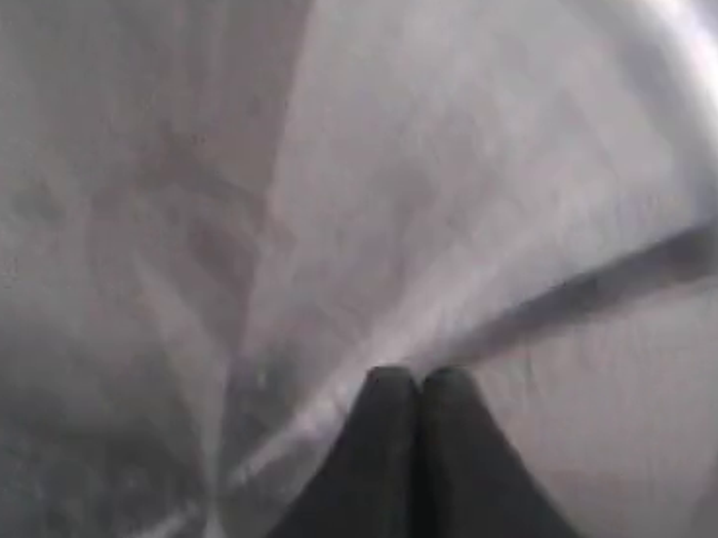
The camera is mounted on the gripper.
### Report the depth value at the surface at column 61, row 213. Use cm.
around 14.7 cm

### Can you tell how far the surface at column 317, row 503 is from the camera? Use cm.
around 8.7 cm

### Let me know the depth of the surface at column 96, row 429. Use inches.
around 5.8 in

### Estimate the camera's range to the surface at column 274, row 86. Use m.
around 0.161 m

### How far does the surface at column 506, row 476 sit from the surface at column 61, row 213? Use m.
around 0.086 m

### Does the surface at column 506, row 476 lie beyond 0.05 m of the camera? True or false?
true

